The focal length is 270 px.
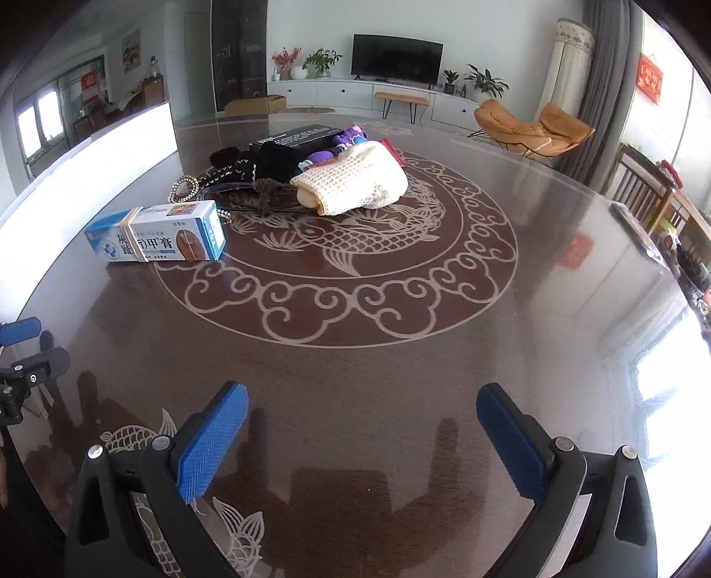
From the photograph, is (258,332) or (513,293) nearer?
(258,332)

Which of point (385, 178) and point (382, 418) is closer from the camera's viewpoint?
point (382, 418)

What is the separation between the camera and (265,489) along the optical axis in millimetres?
103

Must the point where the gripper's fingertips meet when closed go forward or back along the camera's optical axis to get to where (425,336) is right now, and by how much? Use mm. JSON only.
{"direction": "forward", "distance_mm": 35}

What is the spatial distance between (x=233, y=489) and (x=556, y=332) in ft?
0.77

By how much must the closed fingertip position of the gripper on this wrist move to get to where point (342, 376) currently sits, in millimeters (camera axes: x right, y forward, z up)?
(-11, 16, -2)

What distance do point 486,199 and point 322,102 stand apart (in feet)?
9.54

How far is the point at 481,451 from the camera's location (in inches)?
4.74

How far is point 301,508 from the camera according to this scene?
0.326 ft

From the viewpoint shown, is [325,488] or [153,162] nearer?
[325,488]

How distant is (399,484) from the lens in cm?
11.0

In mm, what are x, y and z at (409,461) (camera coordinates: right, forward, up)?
(24, 118, -76)

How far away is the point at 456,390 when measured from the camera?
14.3 cm

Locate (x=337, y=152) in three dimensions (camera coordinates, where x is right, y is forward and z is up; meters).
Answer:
(-0.025, 0.275, 0.173)

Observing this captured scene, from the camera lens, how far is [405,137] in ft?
1.35

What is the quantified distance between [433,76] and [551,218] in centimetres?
273.7

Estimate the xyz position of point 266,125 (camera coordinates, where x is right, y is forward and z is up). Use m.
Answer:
(-0.188, 0.439, 0.360)

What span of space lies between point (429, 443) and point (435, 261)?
5.36 inches

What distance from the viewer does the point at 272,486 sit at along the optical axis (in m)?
0.10

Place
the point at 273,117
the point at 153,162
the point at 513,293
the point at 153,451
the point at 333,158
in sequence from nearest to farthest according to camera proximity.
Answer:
the point at 153,451
the point at 513,293
the point at 333,158
the point at 153,162
the point at 273,117

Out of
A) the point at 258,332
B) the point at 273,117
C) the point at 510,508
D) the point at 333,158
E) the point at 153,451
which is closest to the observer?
the point at 153,451

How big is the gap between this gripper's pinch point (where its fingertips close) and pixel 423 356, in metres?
0.04

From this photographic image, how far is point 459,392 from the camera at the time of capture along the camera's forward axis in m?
0.14

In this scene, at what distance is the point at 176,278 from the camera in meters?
0.18

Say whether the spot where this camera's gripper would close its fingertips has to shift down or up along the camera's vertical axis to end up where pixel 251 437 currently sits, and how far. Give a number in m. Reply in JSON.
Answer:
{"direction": "down", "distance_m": 0.029}

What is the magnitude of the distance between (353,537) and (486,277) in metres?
0.20

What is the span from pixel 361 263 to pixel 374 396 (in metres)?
0.10
